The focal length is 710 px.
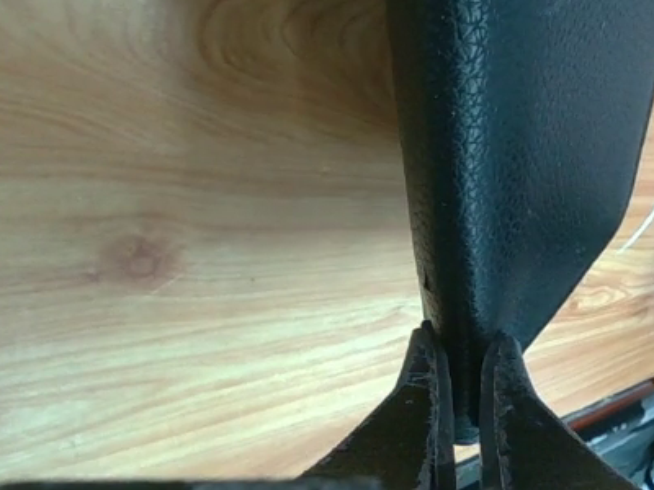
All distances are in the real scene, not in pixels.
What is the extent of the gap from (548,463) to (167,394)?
0.116 meters

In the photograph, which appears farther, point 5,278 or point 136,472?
point 136,472

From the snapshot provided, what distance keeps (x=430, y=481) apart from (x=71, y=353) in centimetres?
10.1

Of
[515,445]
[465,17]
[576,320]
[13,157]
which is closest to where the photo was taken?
[515,445]

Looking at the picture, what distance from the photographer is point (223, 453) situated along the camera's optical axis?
198mm

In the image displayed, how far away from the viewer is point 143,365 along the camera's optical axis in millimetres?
166

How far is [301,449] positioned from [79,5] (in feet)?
0.468

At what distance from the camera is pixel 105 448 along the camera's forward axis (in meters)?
0.173

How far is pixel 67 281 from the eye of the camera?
0.476 feet

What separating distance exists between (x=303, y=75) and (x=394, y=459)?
90 millimetres

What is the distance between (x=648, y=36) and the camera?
171 millimetres

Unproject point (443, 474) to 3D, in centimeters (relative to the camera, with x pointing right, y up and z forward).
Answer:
(1.3, -2.6, 7.9)

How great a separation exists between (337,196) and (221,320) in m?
0.040

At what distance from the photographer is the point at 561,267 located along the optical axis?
167 millimetres

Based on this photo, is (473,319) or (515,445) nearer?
(515,445)

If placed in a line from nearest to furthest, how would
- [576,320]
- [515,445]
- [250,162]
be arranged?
1. [515,445]
2. [250,162]
3. [576,320]

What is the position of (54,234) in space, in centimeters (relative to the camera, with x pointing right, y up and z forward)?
(-4.7, 0.2, 13.9)

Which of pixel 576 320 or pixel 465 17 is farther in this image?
pixel 576 320

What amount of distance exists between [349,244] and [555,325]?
13.2cm

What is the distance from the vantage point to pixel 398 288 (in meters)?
0.204

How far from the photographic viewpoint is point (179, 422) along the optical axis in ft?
0.599

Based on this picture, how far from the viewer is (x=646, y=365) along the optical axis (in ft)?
1.217

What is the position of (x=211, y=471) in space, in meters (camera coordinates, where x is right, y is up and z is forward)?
(-0.030, -0.061, 0.199)
